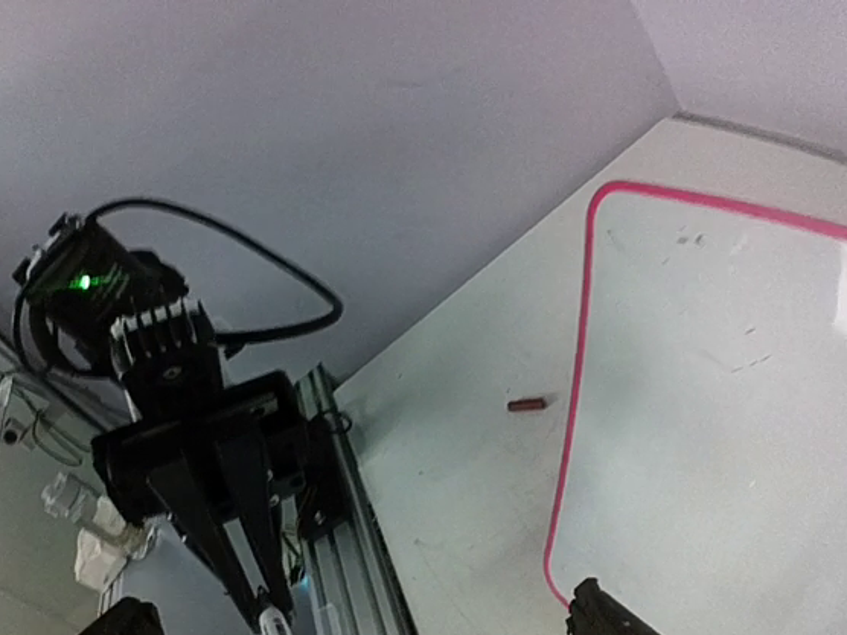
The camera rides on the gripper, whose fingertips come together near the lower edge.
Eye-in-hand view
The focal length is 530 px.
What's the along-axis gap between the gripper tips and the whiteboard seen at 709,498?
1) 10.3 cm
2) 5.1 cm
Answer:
1
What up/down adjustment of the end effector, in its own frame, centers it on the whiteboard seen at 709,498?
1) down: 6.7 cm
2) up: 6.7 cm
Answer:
1
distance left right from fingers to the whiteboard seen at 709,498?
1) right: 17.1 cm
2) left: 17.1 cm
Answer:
1
